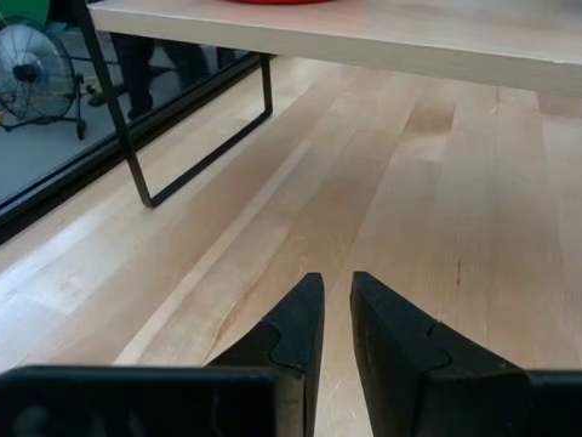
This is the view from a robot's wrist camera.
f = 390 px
1. From this vantage point, how far off is the spot at pixel 511,67? Answer in a sentence.
Relative to the camera, the spot at pixel 511,67 sits at a depth of 15.3 cm.
2. Report the depth value at the spot at pixel 404,158. Answer in a sentence.
The spot at pixel 404,158 sits 37.8 cm from the camera.
3. Which is farther from the spot the photo was taken from, the spot at pixel 9,71 or the spot at pixel 428,166? Answer in a sentence.
Looking at the spot at pixel 9,71 and the spot at pixel 428,166, the one further back is the spot at pixel 9,71.
4. What distance separates the spot at pixel 300,311 from the camera? Answer in a sentence.
Looking through the camera, the spot at pixel 300,311 is about 7.9 cm away.
